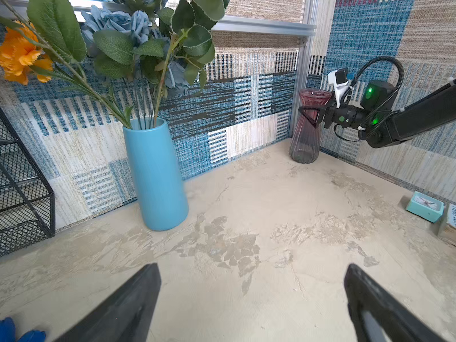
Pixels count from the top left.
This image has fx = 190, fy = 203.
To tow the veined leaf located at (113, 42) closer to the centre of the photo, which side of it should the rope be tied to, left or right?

Right.

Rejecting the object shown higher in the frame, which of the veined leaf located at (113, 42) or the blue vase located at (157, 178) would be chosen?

The blue vase.

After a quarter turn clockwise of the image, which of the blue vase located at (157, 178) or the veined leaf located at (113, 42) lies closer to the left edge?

The blue vase.

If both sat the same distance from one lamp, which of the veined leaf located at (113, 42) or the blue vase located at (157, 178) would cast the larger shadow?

The blue vase.

